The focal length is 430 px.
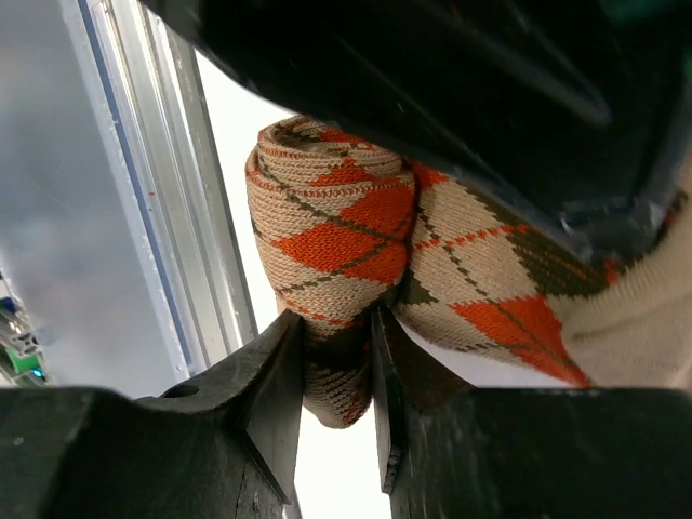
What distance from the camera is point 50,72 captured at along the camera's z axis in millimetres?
273

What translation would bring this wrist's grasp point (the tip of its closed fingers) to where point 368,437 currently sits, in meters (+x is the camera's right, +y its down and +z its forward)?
(0.011, 0.065, 0.047)

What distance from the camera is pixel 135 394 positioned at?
15.24 inches

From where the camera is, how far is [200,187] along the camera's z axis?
0.688 feet

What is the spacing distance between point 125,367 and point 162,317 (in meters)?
0.137

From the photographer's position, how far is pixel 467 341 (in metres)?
0.122

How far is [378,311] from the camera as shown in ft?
0.425

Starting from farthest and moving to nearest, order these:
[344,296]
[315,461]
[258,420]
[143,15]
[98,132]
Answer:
[98,132], [315,461], [143,15], [344,296], [258,420]

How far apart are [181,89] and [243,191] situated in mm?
55

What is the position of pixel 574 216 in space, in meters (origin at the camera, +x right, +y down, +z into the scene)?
(0.036, -0.007, 0.069)

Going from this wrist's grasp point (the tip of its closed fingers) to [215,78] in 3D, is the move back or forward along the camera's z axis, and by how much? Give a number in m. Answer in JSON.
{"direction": "forward", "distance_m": 0.027}

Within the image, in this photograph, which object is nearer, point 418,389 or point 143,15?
point 418,389

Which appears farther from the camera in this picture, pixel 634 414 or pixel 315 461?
pixel 315 461

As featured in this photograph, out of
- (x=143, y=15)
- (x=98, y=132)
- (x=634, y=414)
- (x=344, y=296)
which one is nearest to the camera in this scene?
(x=634, y=414)

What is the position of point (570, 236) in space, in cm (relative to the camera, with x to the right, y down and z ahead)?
(3.7, -0.4, 7.3)

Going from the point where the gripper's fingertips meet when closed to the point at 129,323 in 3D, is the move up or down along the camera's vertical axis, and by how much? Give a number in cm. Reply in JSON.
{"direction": "down", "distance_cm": 3.4}

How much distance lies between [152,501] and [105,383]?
481 millimetres

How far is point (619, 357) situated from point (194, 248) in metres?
0.204

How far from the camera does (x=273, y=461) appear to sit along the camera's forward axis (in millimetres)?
84

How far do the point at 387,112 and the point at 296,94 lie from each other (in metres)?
0.014

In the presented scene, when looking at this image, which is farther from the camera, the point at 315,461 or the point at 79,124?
the point at 79,124

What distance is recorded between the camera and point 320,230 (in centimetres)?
10.8

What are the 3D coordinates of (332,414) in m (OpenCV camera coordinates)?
(-0.007, 0.051, 0.138)

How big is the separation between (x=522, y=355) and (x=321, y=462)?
0.517 ft

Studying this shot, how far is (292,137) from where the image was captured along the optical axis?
0.368 ft

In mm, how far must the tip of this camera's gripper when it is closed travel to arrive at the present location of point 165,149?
135

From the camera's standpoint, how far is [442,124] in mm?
67
